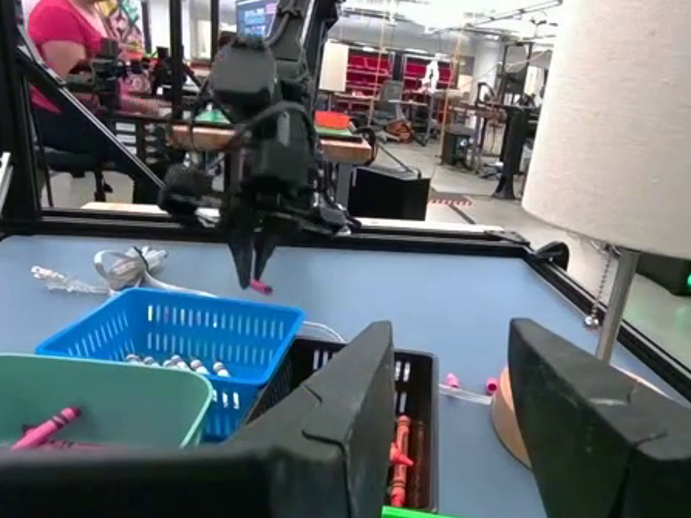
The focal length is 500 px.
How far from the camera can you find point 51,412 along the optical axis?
1.113 feet

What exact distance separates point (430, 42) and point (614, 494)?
15.025 feet

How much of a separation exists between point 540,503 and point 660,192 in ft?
0.669

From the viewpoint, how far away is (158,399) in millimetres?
332

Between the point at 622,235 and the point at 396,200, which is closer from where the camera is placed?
the point at 622,235

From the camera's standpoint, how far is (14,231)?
74.4 centimetres

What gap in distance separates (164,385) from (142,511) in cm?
31.3

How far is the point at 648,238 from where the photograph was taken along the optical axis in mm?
287

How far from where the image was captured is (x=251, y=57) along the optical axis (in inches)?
18.70

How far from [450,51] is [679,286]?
2616mm

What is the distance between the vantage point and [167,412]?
333mm

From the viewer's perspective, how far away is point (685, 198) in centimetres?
27.3

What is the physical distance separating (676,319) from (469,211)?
1.488 m

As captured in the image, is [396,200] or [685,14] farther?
[396,200]

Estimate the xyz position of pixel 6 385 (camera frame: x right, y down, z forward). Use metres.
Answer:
(-0.207, 0.078, 0.334)

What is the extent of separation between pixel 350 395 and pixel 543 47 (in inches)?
186.76

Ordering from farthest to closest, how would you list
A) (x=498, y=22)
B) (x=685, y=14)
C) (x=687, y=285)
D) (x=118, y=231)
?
(x=498, y=22) > (x=687, y=285) > (x=118, y=231) > (x=685, y=14)

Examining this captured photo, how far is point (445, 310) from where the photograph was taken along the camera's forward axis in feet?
1.911

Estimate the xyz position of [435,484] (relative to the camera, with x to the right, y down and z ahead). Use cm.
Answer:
(4.5, 11.3, 24.8)

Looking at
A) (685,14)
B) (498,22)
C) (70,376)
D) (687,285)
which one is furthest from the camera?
(498,22)

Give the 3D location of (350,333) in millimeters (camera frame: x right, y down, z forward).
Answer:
(6, 75, 514)

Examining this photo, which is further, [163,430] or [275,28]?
[275,28]

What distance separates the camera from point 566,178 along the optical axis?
32.0 cm
